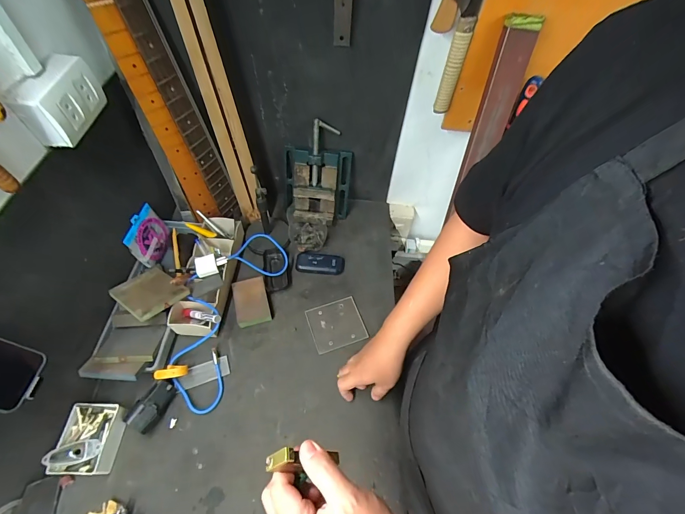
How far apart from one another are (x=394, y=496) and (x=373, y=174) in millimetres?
695

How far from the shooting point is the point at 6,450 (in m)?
0.450

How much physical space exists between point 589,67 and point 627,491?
10.21 inches

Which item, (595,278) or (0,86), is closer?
(595,278)

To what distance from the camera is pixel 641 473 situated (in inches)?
6.62

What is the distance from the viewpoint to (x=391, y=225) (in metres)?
0.927

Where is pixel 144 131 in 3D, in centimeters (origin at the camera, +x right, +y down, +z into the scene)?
(-41.3, -26.1, 68.4)

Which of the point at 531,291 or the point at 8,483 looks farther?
the point at 8,483

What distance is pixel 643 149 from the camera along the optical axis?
7.29 inches

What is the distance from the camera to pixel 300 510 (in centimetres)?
30.7

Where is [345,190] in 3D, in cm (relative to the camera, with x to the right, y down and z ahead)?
(0.8, -16.9, 83.9)

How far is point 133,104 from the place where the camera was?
658 millimetres

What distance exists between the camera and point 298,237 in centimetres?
79.6

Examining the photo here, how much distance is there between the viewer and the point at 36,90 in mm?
443

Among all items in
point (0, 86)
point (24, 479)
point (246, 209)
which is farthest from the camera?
point (246, 209)

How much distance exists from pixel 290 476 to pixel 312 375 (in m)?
0.318

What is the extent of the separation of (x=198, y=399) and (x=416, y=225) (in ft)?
2.298

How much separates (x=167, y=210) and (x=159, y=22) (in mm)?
384

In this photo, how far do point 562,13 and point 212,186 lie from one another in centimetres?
71.7

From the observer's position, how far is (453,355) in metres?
0.300

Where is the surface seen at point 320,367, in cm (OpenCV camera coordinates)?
(-4.4, 22.2, 66.3)

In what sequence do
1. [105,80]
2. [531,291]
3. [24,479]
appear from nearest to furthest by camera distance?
1. [531,291]
2. [24,479]
3. [105,80]
